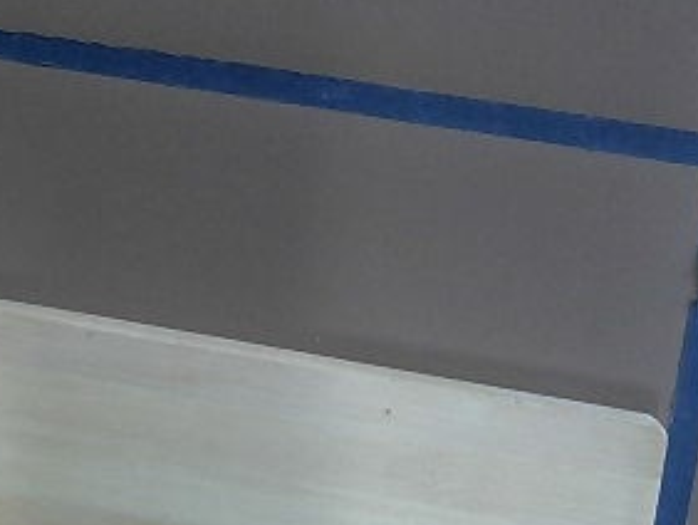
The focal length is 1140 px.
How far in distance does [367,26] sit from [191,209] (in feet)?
0.258

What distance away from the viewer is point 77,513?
0.352 metres

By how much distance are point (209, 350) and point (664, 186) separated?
5.75 inches

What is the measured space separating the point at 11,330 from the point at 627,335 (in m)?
0.188

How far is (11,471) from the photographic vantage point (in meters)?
0.352

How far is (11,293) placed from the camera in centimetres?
35.9

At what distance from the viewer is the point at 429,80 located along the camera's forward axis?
0.348 meters

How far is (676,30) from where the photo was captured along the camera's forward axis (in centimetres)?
34.5

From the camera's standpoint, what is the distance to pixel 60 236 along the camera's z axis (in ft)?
1.168

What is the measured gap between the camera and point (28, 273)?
0.358 m

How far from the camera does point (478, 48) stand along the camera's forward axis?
34.7 centimetres

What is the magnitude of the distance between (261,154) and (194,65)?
0.035 metres

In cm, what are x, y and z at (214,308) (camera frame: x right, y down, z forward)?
(-4.2, 1.4, 35.8)

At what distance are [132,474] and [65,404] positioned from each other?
0.096ft

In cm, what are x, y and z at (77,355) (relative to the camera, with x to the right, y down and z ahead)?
(-8.3, 2.8, 34.9)

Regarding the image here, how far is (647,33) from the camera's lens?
1.133 ft

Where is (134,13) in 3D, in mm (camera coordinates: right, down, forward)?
(-67, -77, 348)

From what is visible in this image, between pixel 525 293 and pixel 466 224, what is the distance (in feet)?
0.091
